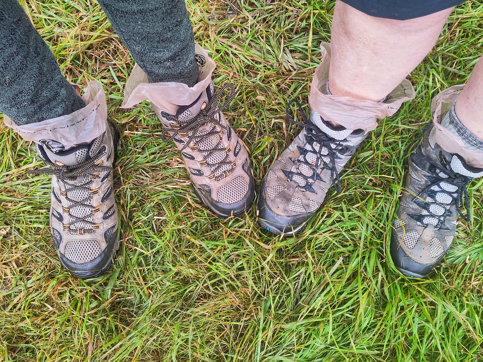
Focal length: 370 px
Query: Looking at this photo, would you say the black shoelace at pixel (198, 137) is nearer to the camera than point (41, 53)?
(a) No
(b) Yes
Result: a
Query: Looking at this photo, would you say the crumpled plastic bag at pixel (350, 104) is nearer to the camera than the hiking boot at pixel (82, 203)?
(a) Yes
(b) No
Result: a
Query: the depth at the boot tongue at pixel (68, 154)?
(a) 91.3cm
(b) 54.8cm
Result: b
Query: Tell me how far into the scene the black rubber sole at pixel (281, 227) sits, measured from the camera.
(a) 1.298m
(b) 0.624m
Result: b
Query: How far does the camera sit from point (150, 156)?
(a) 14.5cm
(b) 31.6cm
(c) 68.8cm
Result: c
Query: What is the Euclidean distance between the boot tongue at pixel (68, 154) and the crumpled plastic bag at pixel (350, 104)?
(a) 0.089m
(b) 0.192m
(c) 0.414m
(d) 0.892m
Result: c
